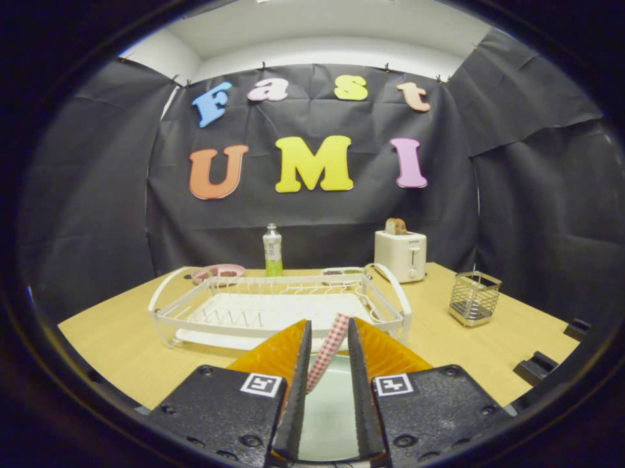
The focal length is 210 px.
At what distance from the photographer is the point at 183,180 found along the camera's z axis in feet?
2.893

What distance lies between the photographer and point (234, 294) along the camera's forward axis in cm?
51.7

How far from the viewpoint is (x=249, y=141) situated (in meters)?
0.893

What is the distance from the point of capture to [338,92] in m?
0.881

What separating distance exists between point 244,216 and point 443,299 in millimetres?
843

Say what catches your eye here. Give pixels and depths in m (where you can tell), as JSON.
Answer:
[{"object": "red-and-white checked spoon handle", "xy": [327, 351]}, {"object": "white wire dish rack", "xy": [262, 305]}, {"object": "pale round plate", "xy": [331, 416]}, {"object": "cream toaster", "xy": [400, 255], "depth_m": 0.597}, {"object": "square metal mesh basket", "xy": [474, 299]}]

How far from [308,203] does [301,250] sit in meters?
0.237

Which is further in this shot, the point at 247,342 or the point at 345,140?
the point at 345,140

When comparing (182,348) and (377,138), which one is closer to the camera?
(182,348)

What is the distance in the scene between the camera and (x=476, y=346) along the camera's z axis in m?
0.210

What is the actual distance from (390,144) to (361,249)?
61.8cm

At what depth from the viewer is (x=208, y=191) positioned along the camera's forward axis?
89.3 cm

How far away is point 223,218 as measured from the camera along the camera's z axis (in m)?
0.901

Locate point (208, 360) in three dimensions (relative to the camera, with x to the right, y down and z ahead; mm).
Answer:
(-165, 216, 229)

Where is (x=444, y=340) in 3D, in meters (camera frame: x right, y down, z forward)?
(0.221, 0.212, 0.259)

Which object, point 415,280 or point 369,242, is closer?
point 415,280

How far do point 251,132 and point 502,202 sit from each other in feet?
4.174

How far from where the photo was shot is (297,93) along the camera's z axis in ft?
2.891
